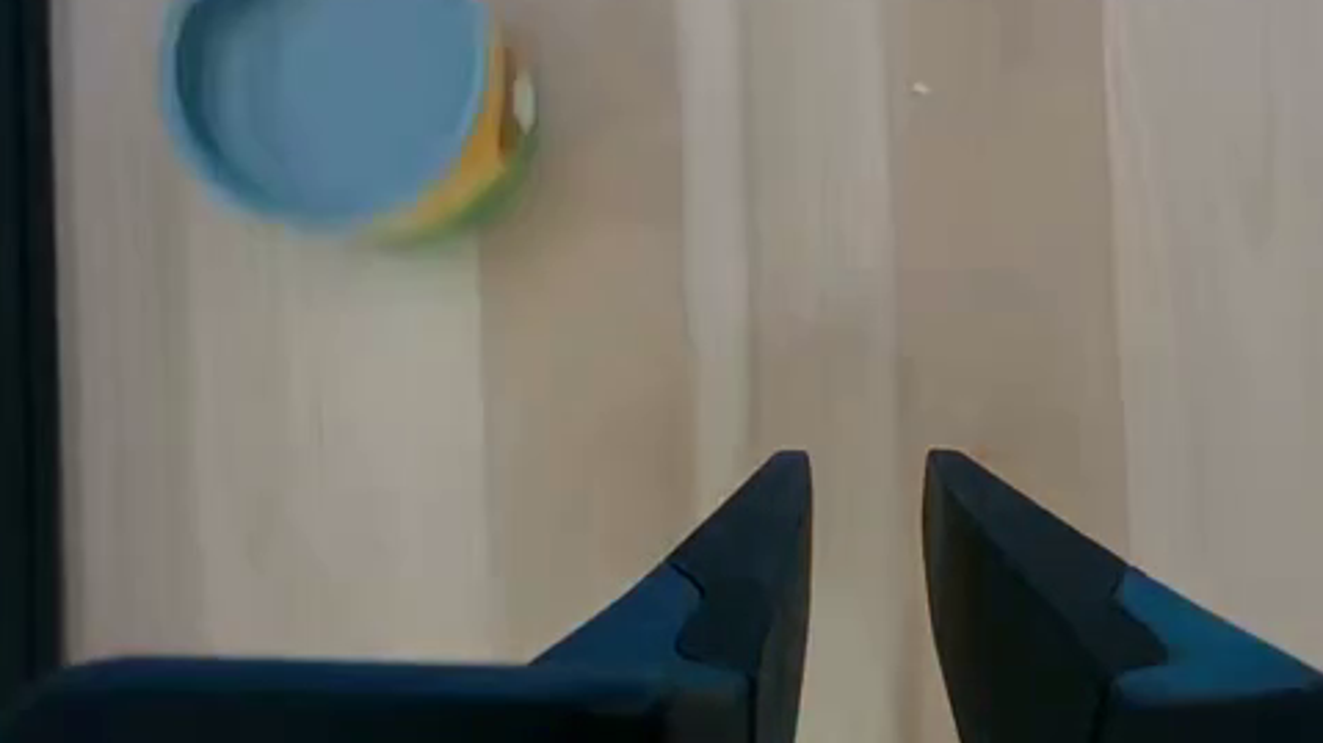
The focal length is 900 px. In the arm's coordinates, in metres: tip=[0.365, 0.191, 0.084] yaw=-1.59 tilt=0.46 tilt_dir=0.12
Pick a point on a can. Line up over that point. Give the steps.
Can: pixel (349, 98)
Going straight down, the gripper lands at: (854, 462)
Gap right in the image ≈ -0.098 m
Gap up in the image ≈ 0.072 m
Image right, in the arm's axes = (cos(yaw), sin(yaw)) = (cos(-1.59), sin(-1.59)) = (-0.019, -1.000)
Image up, in the arm's axes = (-sin(yaw), cos(yaw)) = (1.000, -0.019)
Move = gap right × image right + gap up × image up = -0.098 × (-0.019, -1.000) + 0.072 × (1.000, -0.019) = (0.074, 0.097) m
New position = tip + move = (0.365, 0.191) + (0.074, 0.097) = (0.439, 0.288) m
Distance to move = √(0.074² + 0.097²) = 0.122 m
Lined up before moving (within 0.02 m)? 0.122 ≥ 0.02, so no
